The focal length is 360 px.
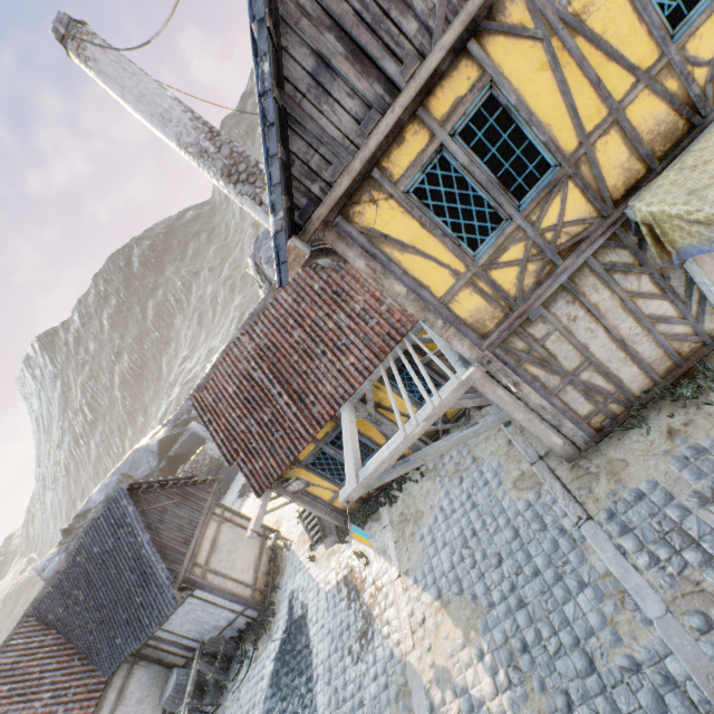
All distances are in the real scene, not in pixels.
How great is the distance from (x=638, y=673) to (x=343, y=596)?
659cm

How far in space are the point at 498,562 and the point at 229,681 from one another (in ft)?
32.3

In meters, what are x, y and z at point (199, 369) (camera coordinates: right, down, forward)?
(-25.20, 2.05, 57.00)

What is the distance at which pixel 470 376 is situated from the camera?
533cm

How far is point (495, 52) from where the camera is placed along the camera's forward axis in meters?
3.85

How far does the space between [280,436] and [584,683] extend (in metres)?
7.22

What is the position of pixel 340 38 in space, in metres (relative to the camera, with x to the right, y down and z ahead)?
(-0.16, -3.12, 3.50)

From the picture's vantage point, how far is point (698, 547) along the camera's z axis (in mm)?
4480

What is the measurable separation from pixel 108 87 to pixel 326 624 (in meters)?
13.4

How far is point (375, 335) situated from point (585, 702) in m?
6.63

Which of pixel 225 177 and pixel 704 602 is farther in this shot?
pixel 225 177

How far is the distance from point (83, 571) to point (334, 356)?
444 inches

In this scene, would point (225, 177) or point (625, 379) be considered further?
point (225, 177)

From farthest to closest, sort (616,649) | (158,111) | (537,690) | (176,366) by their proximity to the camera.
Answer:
(176,366)
(158,111)
(537,690)
(616,649)

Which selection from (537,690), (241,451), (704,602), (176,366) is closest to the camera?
(704,602)

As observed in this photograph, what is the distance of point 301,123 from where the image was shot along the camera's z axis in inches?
147

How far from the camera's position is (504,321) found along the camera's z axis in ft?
16.7

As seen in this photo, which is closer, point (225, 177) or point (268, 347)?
point (225, 177)

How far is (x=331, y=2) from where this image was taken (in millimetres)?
3359

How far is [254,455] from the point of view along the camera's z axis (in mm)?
9727

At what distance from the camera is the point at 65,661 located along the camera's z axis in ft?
37.7

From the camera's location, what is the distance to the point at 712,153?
150 inches

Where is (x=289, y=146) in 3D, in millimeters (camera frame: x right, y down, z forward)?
(-724, -2257, 3832)
